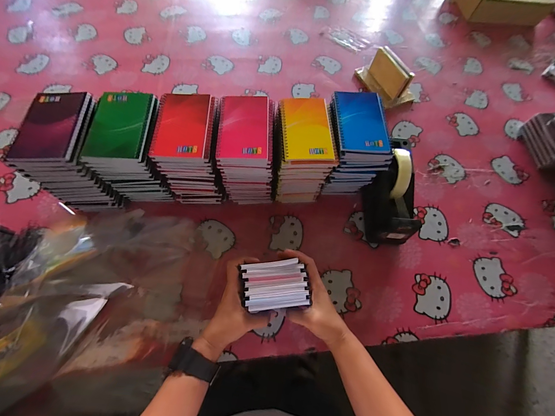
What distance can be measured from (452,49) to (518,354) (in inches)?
55.55

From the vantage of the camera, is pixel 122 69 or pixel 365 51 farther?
pixel 365 51

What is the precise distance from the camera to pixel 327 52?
73.6cm

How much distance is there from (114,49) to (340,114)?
2.314 feet

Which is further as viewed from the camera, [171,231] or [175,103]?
[171,231]

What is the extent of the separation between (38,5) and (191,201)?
87.4cm

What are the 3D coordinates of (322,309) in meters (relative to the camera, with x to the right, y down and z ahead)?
(0.063, 0.142, 0.335)

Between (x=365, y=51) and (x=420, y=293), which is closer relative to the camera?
(x=420, y=293)

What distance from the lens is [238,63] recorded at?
27.35 inches

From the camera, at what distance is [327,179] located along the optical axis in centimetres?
46.3

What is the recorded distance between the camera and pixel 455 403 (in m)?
1.046

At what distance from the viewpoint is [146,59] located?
2.229 feet

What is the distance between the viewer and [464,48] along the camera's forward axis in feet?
2.623

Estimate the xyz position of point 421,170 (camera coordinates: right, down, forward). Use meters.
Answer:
(0.348, -0.090, 0.576)

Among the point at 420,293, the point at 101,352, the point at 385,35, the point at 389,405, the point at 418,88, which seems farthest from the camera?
the point at 385,35

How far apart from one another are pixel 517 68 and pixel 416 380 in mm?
1228

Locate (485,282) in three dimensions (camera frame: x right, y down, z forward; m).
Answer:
(0.415, 0.149, 0.477)

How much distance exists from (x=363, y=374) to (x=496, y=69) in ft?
3.254

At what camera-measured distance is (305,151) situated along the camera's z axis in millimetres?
386

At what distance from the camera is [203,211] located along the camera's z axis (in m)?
0.496

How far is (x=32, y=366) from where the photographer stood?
0.378 meters

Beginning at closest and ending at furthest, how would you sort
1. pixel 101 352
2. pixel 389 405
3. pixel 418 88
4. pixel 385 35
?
pixel 389 405 → pixel 101 352 → pixel 418 88 → pixel 385 35

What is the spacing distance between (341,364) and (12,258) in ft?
1.926
